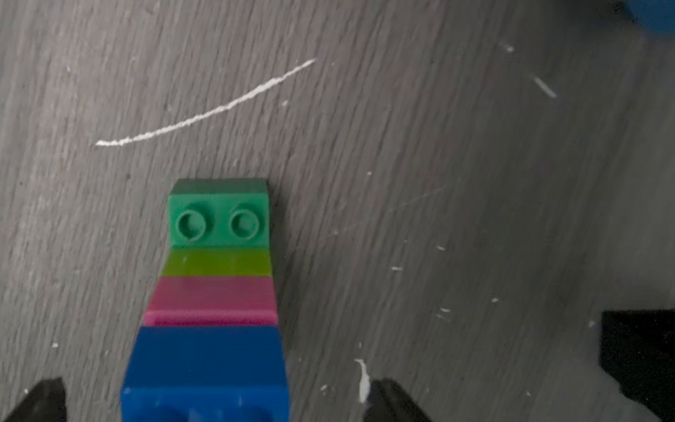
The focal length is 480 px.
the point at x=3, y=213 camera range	0.153 meters
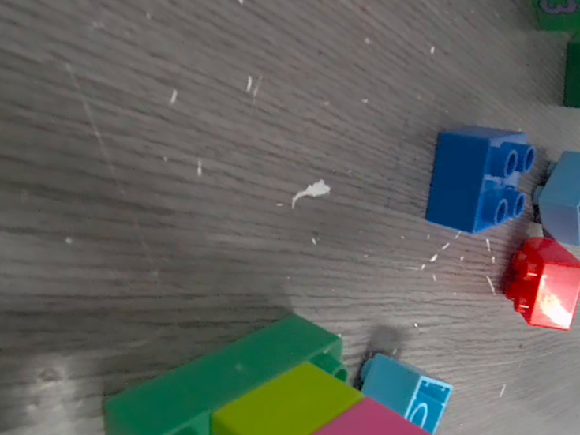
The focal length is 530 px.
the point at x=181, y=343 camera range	0.126 meters
